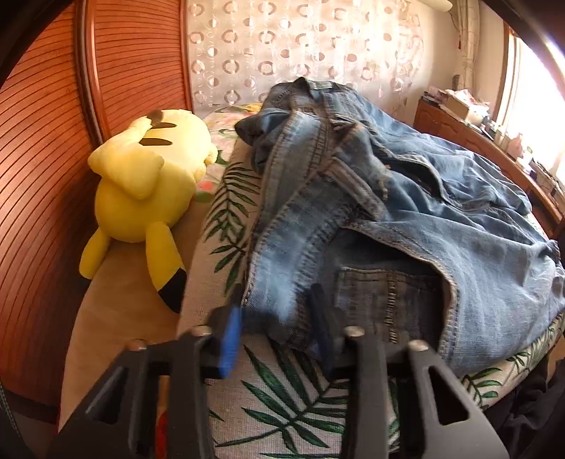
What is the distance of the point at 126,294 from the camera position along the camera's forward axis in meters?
0.333

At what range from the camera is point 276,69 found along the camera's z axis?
1486 mm

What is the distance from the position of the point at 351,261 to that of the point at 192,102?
1245 mm

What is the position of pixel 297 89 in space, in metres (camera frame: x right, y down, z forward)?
(0.032, -0.236, 0.288)

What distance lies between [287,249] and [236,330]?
0.169ft

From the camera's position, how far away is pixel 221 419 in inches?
3.02

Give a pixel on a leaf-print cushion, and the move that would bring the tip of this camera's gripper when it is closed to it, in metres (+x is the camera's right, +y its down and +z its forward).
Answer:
(283, 406), offset (0.003, 0.048, -0.046)

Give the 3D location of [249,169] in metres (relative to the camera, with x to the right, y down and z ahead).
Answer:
(-0.029, -0.072, 0.221)

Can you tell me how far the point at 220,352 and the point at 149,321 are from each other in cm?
32.7

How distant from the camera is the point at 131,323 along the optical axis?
11.78 inches

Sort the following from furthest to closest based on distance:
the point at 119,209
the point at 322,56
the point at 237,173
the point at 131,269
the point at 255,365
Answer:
the point at 322,56, the point at 131,269, the point at 119,209, the point at 237,173, the point at 255,365

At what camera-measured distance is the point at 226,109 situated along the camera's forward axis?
106.8 centimetres

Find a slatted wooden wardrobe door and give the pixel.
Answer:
(42,159)

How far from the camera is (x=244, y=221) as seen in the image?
0.550 ft

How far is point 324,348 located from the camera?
0.073 meters

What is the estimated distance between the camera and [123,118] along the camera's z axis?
1.572 ft

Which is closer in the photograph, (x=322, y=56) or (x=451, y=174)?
(x=451, y=174)

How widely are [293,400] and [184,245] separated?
0.369 meters

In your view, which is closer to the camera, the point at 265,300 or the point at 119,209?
the point at 265,300
